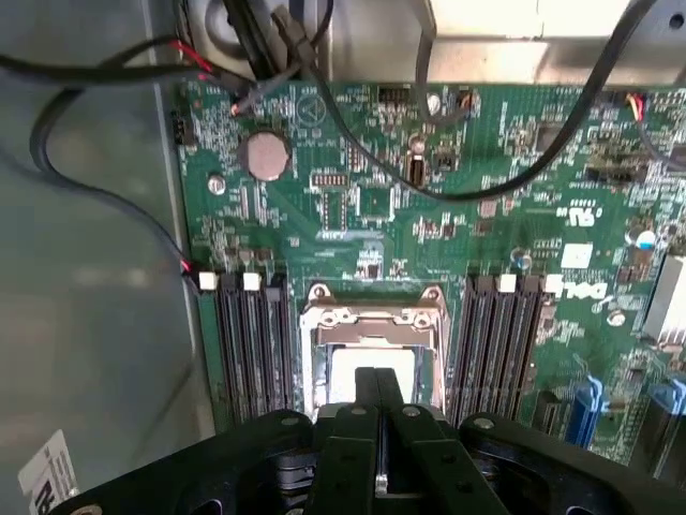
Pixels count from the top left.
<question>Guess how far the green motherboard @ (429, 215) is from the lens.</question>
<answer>about 19.6 centimeters</answer>
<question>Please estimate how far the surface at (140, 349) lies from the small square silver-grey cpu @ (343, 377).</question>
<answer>about 10.2 centimeters</answer>
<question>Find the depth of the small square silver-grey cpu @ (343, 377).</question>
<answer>about 22.3 centimeters</answer>
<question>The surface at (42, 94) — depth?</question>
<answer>about 10.9 centimeters</answer>
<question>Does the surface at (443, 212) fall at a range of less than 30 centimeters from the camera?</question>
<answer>yes</answer>
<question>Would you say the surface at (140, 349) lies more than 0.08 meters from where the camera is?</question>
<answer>yes</answer>
